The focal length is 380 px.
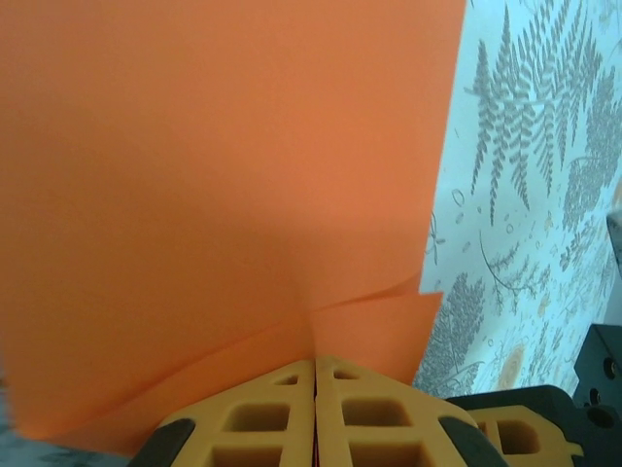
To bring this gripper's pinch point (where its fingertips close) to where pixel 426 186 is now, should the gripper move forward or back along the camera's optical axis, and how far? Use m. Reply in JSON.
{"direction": "forward", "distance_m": 0.020}

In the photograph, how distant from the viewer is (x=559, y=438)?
0.104 m

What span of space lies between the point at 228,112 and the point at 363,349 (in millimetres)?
71

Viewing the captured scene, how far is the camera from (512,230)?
0.176m

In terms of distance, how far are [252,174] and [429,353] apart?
0.349ft

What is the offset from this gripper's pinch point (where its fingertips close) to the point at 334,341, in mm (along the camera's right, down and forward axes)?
(5, -9, 0)

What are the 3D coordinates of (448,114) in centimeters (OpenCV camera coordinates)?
(4.2, -3.6, 11.4)

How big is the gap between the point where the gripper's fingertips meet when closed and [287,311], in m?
0.023

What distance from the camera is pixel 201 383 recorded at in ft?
0.231

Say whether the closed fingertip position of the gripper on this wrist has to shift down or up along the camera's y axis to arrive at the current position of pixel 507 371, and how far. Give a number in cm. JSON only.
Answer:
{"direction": "down", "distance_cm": 4.7}

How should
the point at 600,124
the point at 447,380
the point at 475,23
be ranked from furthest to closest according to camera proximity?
the point at 600,124 → the point at 447,380 → the point at 475,23

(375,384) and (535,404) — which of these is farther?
(535,404)

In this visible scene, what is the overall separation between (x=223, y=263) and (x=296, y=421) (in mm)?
30

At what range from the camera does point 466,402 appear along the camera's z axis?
12.3 centimetres

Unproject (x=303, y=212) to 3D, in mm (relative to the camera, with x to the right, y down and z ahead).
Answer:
(-1, -4, 80)

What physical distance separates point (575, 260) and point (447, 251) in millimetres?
221

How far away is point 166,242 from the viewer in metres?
0.061

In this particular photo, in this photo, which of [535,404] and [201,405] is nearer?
[201,405]

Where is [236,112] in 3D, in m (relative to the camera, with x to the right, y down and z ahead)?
(-0.012, -0.021, 0.066)

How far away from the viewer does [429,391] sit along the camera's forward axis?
0.150 meters

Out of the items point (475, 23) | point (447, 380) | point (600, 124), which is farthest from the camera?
point (600, 124)

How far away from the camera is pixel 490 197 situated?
14.9cm

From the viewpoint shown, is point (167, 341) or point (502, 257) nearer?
point (167, 341)

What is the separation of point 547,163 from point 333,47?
16.1cm

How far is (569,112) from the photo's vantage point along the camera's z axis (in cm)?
19.5

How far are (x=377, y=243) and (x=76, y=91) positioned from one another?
75 mm

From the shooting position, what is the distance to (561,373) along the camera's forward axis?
362 mm
